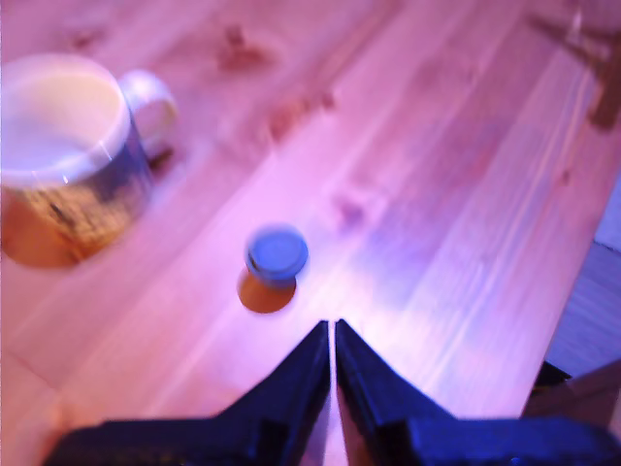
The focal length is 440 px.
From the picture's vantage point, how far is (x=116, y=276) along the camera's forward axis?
27.9 cm

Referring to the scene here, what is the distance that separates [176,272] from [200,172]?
0.256 feet

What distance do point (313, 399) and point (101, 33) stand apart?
395 millimetres

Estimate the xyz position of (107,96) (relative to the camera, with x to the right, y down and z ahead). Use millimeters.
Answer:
(-120, -82, 257)

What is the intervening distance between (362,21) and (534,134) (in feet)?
0.590

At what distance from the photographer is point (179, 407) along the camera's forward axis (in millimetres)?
246

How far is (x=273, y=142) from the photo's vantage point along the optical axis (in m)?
0.333

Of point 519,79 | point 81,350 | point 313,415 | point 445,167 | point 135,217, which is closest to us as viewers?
point 313,415

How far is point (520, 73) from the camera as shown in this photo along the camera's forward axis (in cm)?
38.0

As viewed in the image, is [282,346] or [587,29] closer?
[282,346]

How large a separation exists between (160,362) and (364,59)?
0.946ft

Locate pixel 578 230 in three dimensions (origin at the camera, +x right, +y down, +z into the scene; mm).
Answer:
(188, -4, 312)

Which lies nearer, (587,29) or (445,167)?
(445,167)

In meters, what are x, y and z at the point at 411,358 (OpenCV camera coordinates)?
(0.060, 0.074, 0.266)

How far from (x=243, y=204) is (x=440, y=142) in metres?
0.160

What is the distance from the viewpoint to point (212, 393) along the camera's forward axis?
251 millimetres

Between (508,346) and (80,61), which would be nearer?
(508,346)

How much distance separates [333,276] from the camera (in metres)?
0.287

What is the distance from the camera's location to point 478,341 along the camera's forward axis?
273mm

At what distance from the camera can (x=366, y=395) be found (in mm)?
84

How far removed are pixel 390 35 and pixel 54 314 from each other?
1.127 ft

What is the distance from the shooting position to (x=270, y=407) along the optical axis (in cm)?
8.0

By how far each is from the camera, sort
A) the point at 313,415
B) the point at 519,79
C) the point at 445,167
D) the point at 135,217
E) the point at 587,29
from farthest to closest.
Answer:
the point at 587,29, the point at 519,79, the point at 445,167, the point at 135,217, the point at 313,415
